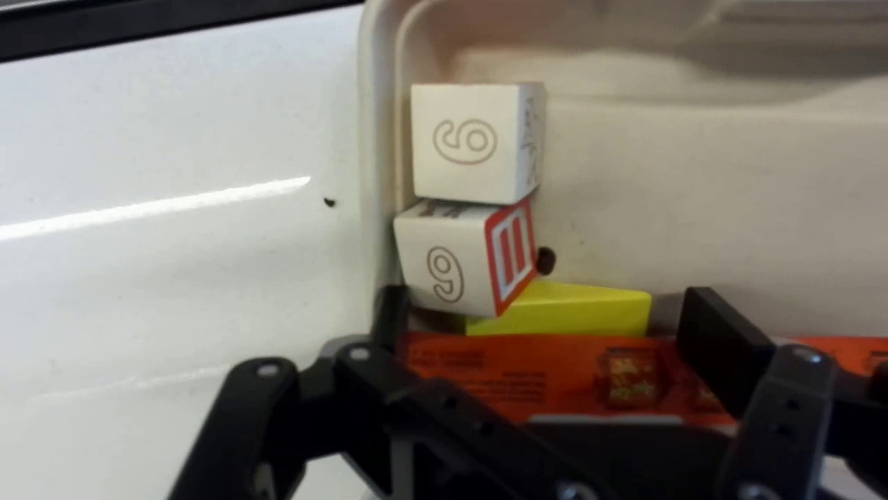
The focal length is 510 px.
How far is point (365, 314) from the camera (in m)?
0.184
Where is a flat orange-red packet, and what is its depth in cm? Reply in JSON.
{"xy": [499, 378], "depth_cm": 15.3}
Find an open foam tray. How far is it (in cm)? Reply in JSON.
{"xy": [694, 153], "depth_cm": 15.2}
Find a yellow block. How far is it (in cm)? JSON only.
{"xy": [562, 310], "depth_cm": 15.7}
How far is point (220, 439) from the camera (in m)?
0.088
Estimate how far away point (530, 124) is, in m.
0.133
